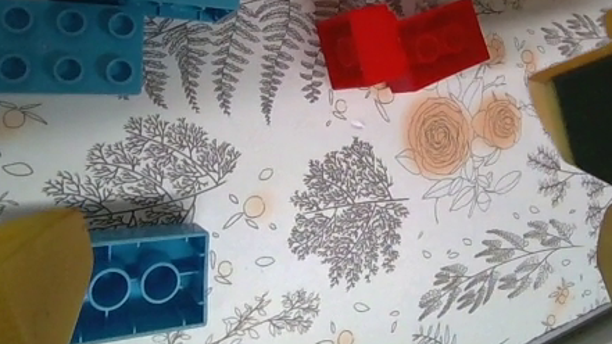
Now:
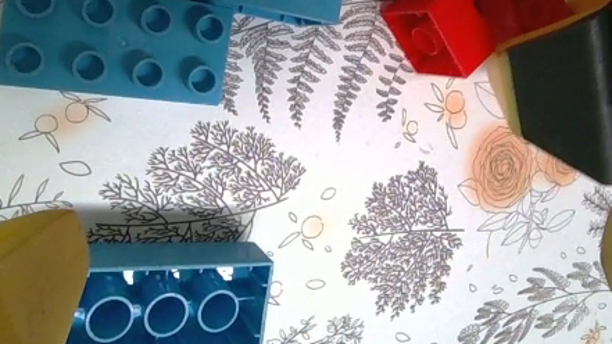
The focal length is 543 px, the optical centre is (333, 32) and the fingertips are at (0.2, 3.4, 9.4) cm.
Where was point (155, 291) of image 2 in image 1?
[97, 267]
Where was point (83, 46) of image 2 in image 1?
[6, 51]
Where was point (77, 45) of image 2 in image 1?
[0, 51]
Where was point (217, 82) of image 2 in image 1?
[133, 72]
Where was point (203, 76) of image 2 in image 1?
[120, 68]
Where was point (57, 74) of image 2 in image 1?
out of view
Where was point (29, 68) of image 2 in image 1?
out of view
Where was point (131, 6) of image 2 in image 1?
[47, 13]
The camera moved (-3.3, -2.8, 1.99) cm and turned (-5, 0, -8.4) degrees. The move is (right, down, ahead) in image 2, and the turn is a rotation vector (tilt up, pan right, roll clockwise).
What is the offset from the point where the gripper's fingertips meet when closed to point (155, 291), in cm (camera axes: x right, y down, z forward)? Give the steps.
In image 1: (97, 267)
Lens distortion: small
Without the rotation = (97, 267) rotated by (5, 0, 8.4) degrees = (77, 177)
Disparity in y = 177 − 291 = -114 px
Pixels from centre = 177 − 32 = 145 px
Depth = (focal length × move down − pixels from centre × move ahead) / disparity = (543 × (-2.8) − 145 × 1.99) / (-114) = (-1520.4 − 288.55) / (-114) = -1808.95 / (-114) = 15.9 cm
Right of the camera = (x − centre x) × depth / focal length = (155 − 333) × 15.9 / 543 = -5.2 cm
Down from the camera = (y − centre y) × depth / focal length = (291 − 32) × 15.9 / 543 = 7.6 cm
From the fingertips = (right, down, depth) − fingertips = (-5.2, 7.6, 15.9) − (0.2, 3.4, 9.4) = (-5.4, 4.2, 6.5) cm
Between the fingers? no
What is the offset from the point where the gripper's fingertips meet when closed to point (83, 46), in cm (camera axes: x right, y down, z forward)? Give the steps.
In image 1: (6, 51)
Lens distortion: small
Without the rotation = (6, 51) rotated by (5, 0, 8.4) degrees = (9, -44)
Disparity in y = -44 − 46 = -90 px
Pixels from centre = -44 − 32 = -76 px
Depth = (focal length × move down − pixels from centre × move ahead) / disparity = (543 × (-2.8) − (-76) × 1.99) / (-90) = (-1520.4 − (-151.24)) / (-90) = -1369.16 / (-90) = 15.2 cm
Right of the camera = (x − centre x) × depth / focal length = (83 − 333) × 15.2 / 543 = -7.0 cm
Down from the camera = (y − centre y) × depth / focal length = (46 − 32) × 15.2 / 543 = 0.4 cm
From the fingertips = (right, down, depth) − fingertips = (-7.0, 0.4, 15.2) − (0.2, 3.4, 9.4) = (-7.2, -3.0, 5.8) cm
Between the fingers? no
